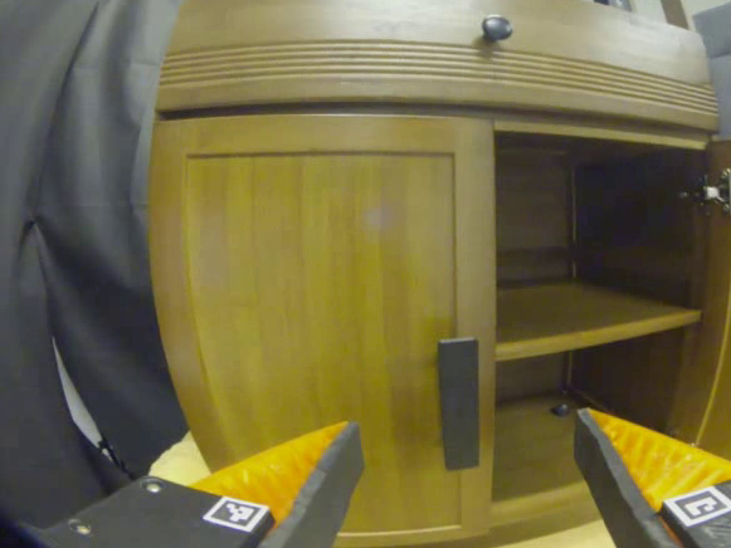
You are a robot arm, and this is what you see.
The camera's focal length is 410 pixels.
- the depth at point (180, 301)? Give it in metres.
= 0.316
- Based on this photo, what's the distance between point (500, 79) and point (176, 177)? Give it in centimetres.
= 28.9
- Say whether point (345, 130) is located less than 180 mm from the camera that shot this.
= no
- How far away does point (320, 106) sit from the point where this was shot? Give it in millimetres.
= 297
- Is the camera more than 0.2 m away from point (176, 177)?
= yes
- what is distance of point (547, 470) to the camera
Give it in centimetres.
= 51.4
